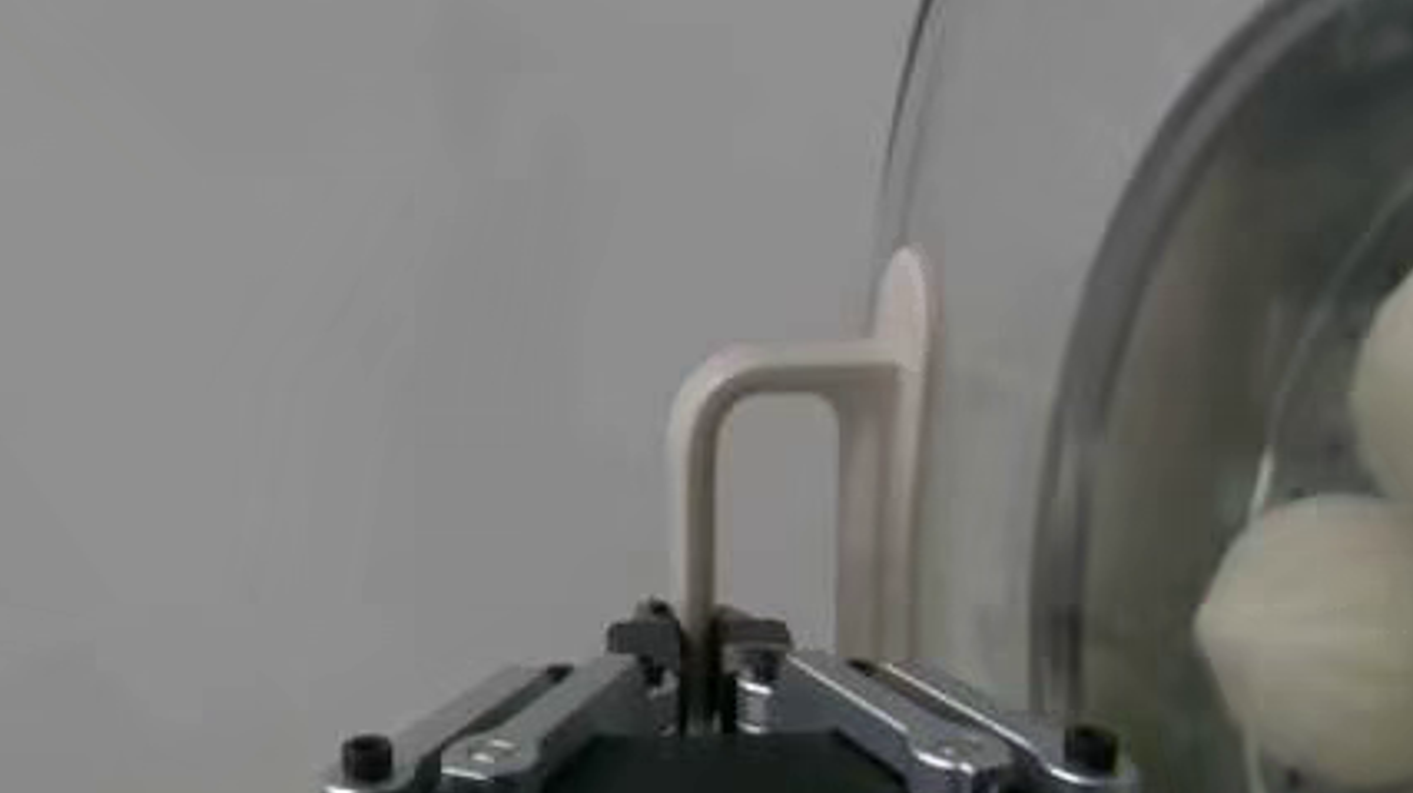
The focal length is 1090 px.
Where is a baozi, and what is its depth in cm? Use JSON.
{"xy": [1331, 622], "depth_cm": 27.4}
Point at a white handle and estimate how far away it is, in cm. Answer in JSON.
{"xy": [801, 369], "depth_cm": 22.8}
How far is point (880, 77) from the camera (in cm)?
53.6
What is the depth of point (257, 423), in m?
0.539
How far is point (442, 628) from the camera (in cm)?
53.6
